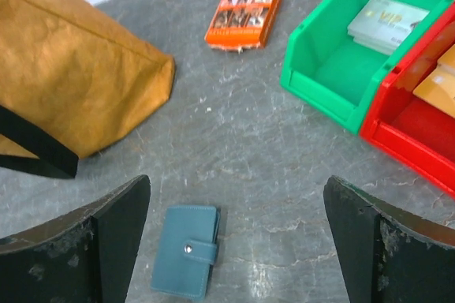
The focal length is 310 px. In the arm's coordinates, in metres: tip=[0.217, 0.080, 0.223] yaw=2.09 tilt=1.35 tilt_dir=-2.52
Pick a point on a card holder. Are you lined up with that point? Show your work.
Card holder: at (186, 257)
Spot straight below the gripper: (320, 242)
Gap right in the picture ≈ -0.153 m
Gap up in the picture ≈ -0.009 m
Picture right, in the arm's axes = (cos(yaw), sin(yaw)) = (cos(2.09), sin(2.09)) = (-0.496, 0.868)
Picture up, in the arm's axes = (-sin(yaw), cos(yaw)) = (-0.868, -0.496)
Move = gap right × picture right + gap up × picture up = -0.153 × (-0.496, 0.868) + (-0.009) × (-0.868, -0.496) = (0.084, -0.128) m
Goal = tip + move = (0.217, 0.080) + (0.084, -0.128) = (0.301, -0.048) m
Length of the move = √(0.084² + (-0.128)²) = 0.153 m
Lined up (within 0.02 m)? 0.153 ≥ 0.02, so no
